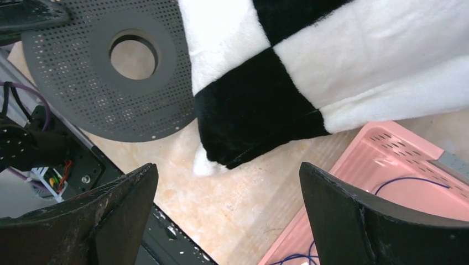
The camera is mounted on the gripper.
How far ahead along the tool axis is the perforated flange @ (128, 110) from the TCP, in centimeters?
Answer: 11.2
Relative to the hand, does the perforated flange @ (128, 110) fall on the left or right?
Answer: left
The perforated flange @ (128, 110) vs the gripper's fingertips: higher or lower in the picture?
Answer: higher
